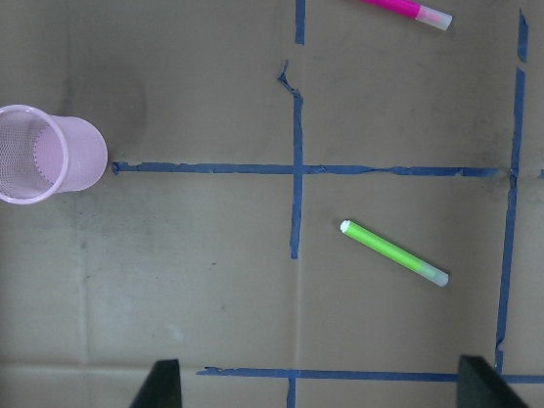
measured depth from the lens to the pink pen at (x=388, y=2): 46.5 centimeters
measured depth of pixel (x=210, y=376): 53.7 centimeters
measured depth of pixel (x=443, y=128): 48.8 centimeters
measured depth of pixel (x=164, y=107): 50.1 centimeters
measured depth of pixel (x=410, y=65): 48.1 centimeters
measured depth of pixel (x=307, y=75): 48.9 centimeters
